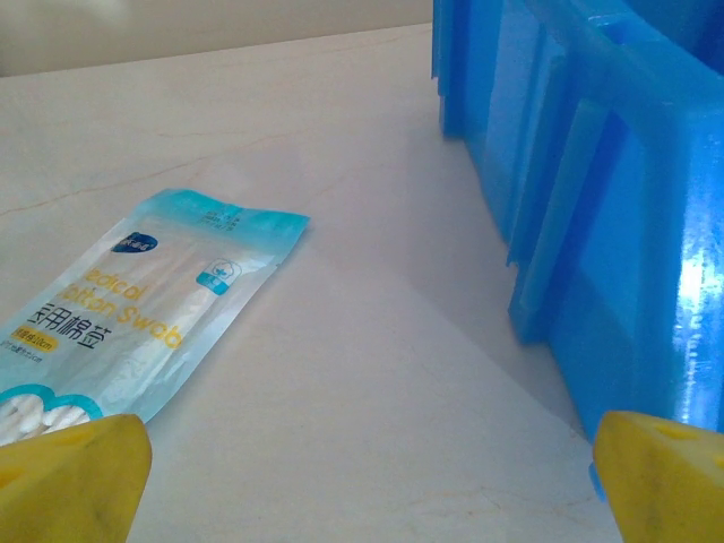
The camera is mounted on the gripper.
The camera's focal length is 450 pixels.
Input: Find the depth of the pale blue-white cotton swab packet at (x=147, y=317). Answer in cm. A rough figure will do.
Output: 18 cm.
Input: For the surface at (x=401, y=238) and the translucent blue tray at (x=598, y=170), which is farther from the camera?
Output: The surface at (x=401, y=238).
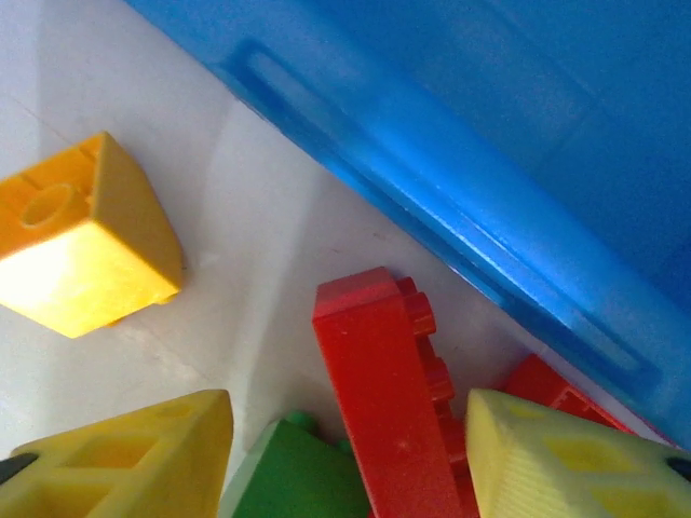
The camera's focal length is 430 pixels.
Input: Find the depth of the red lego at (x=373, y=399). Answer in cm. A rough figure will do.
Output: 9 cm.
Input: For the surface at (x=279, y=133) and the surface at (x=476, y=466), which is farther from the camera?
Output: The surface at (x=279, y=133).
